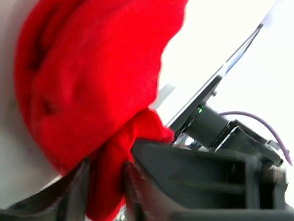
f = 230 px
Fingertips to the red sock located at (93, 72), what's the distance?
7.2 cm.

